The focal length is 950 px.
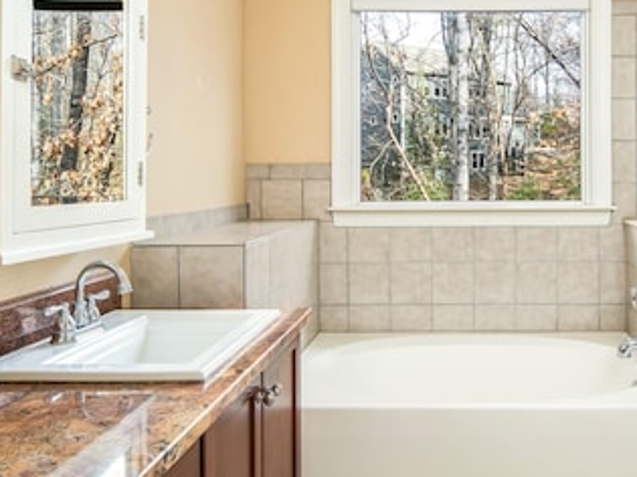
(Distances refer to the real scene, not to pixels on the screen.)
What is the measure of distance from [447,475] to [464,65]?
80.4 inches

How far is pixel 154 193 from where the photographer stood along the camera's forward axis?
117 inches

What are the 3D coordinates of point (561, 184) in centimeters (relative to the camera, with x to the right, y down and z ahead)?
(109, -24, 426)

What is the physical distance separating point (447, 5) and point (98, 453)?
337cm

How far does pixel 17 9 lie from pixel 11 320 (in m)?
0.66

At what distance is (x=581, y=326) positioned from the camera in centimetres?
414

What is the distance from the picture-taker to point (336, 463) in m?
2.99

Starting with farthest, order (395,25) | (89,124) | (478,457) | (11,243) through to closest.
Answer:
1. (395,25)
2. (478,457)
3. (89,124)
4. (11,243)

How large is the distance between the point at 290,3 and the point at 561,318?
1839 millimetres

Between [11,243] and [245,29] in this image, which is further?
[245,29]

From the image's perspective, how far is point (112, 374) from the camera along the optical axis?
5.62 ft

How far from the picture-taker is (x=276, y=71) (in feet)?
14.2

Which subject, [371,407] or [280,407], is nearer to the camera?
[280,407]

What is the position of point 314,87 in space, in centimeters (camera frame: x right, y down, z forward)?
(-1, -67, 430)

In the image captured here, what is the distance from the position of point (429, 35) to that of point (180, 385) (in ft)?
9.76

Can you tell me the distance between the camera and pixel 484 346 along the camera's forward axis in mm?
3956

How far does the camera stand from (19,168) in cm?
174

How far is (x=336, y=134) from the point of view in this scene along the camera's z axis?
169 inches

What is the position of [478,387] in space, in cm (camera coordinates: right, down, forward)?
(67, 62, 394)

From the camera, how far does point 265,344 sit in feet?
6.84

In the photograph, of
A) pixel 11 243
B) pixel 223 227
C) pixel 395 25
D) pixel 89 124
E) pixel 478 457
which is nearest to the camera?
pixel 11 243

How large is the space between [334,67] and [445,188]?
0.73m

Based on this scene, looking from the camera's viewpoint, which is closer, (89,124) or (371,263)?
(89,124)
